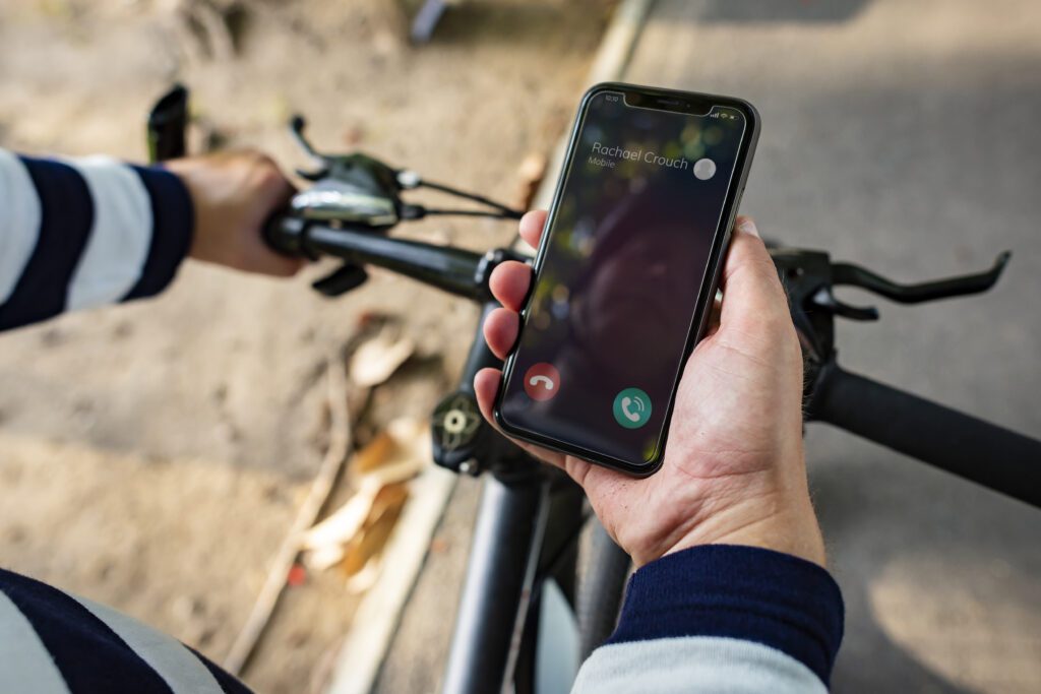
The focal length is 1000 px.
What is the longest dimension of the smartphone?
158 millimeters.
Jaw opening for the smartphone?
76 millimeters.
